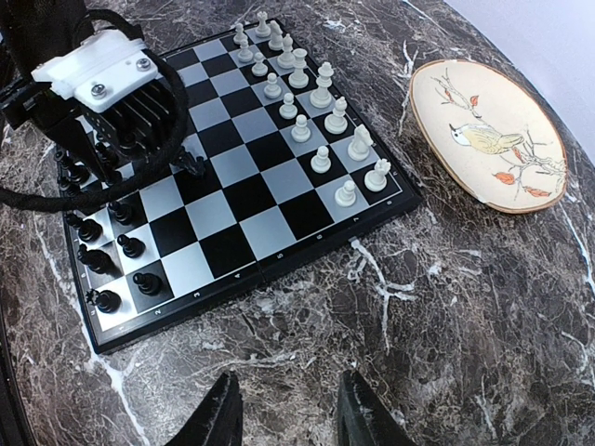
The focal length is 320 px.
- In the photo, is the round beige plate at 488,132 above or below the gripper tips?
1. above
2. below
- 1
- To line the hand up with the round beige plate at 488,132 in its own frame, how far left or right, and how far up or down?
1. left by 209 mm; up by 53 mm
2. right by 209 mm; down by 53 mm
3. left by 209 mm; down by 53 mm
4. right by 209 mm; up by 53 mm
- 4
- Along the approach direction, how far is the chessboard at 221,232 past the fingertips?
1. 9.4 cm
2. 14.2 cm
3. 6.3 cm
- 2
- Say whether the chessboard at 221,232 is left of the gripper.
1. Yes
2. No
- 1
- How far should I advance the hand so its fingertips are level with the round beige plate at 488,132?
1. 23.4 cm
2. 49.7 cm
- 1
